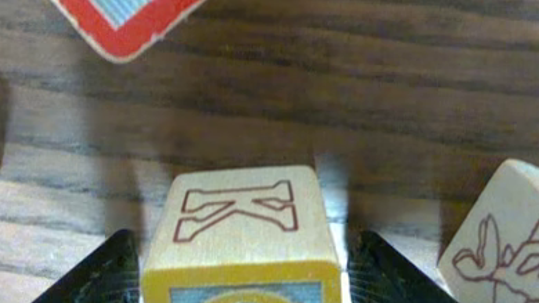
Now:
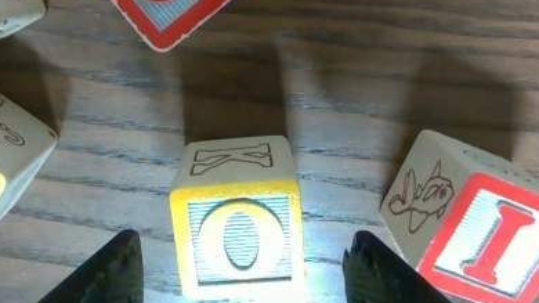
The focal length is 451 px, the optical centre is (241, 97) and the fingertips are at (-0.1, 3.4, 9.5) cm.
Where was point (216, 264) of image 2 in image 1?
out of view
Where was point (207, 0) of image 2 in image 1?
out of view
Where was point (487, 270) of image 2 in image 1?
out of view
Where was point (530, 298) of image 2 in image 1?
out of view
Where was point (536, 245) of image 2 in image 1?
out of view
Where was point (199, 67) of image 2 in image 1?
[191, 70]
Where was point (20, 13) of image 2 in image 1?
out of view
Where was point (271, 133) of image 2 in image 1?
[292, 162]
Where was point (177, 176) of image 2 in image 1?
[156, 238]
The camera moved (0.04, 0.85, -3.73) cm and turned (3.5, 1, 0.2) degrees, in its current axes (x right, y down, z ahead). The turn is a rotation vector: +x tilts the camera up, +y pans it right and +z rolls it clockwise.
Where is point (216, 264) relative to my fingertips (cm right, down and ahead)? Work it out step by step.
In image 1: out of view, so can't triangulate
Estimated depth ≈ 10.5 cm
Right of the camera = (x - centre x) · depth / focal length = (216 - 241) · 10.5 / 451 = -0.6 cm
Down from the camera = (y - centre y) · depth / focal length = (264 - 97) · 10.5 / 451 = 3.9 cm
Offset = (right, down, depth) - fingertips = (-0.6, 3.9, 10.5) - (-0.1, 3.4, 9.5) = (-0.5, 0.5, 1.0) cm
Is that point where the fingertips would close? maybe
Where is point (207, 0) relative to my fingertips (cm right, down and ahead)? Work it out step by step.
In image 1: out of view, so can't triangulate
Estimated depth ≈ 9.0 cm
Right of the camera = (x - centre x) · depth / focal length = (207 - 241) · 9.0 / 451 = -0.7 cm
Down from the camera = (y - centre y) · depth / focal length = (0 - 97) · 9.0 / 451 = -1.9 cm
Offset = (right, down, depth) - fingertips = (-0.7, -1.9, 9.0) - (-0.1, 3.4, 9.5) = (-0.6, -5.3, -0.5) cm
Is that point where the fingertips would close? no
